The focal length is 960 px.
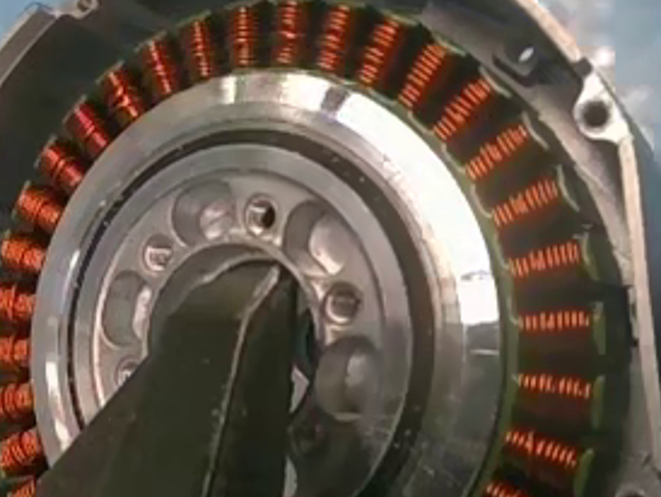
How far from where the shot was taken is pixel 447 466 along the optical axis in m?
0.098

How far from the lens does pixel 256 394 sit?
0.084 metres

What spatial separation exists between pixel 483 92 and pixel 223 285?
1.34 inches

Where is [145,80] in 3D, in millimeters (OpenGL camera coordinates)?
(-23, 21, -119)

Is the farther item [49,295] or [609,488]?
[49,295]

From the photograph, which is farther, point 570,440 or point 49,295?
point 49,295

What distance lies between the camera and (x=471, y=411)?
0.319 feet

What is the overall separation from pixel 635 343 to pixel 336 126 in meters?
0.039

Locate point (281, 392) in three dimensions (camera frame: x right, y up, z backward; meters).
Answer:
(-0.005, -0.014, -0.094)

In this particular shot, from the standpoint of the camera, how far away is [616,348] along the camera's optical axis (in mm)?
93

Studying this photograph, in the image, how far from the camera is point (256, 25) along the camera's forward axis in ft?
0.368

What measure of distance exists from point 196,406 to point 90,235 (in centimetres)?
5.1

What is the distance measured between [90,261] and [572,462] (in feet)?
0.204

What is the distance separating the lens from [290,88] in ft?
0.355

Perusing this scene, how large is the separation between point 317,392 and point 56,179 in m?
0.046

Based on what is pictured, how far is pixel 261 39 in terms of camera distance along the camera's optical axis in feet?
0.368

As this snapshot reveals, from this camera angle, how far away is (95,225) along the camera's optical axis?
11.9 centimetres

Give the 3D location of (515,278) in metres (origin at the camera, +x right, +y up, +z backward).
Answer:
(0.019, -0.003, -0.098)

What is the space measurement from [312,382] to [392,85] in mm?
34

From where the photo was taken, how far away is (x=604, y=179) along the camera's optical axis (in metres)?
0.098
